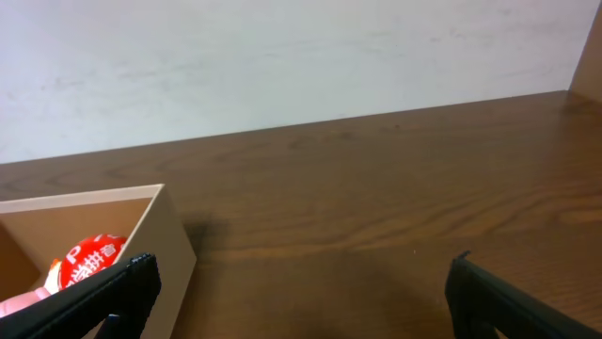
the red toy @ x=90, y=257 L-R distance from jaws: left by 7 inches
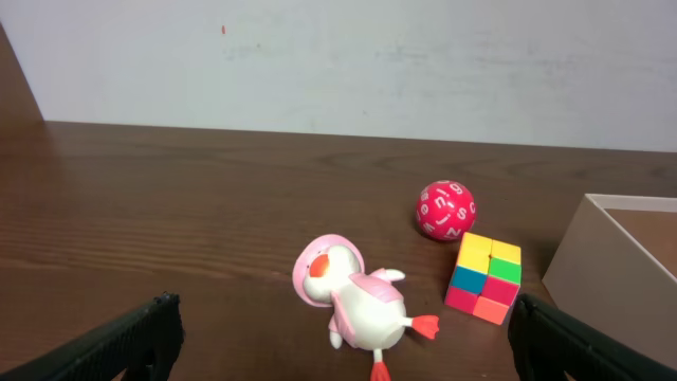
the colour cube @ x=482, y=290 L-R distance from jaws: right by 5 inches
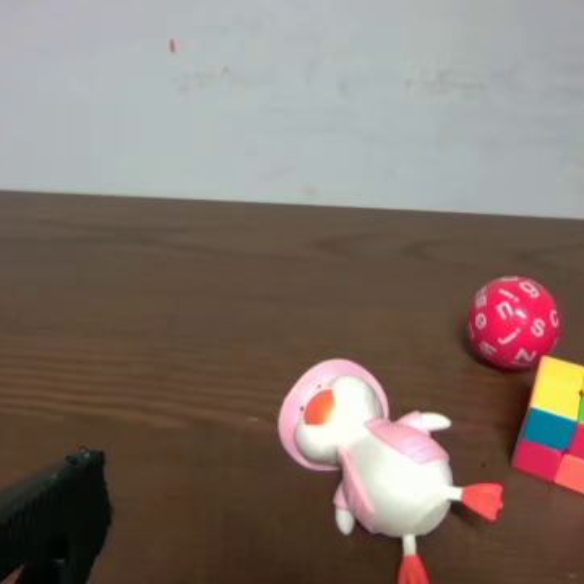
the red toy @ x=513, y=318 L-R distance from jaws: right by 4 inches
